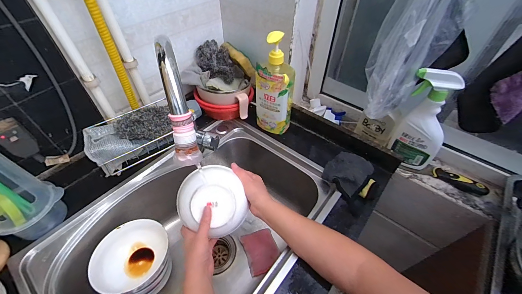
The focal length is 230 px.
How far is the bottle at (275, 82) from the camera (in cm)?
59.0
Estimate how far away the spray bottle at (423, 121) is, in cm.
52.5
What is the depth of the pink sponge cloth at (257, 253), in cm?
62.5
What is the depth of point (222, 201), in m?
0.433
